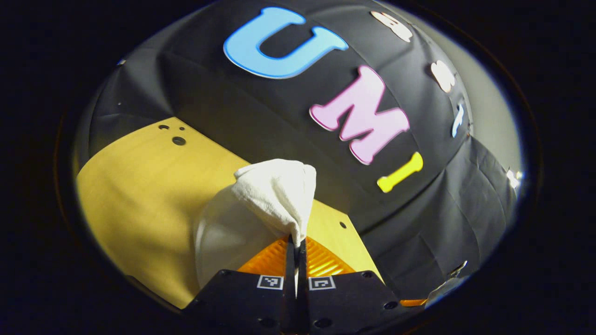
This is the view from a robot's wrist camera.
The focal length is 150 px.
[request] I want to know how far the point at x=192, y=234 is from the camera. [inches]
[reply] 8.8 in
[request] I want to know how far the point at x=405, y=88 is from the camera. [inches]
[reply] 15.4 in
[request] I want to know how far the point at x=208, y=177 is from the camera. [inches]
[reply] 16.0 in
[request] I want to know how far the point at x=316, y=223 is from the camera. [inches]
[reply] 24.2 in
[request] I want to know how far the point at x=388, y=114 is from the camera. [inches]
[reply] 18.2 in
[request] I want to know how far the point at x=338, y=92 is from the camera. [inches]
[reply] 16.0 in
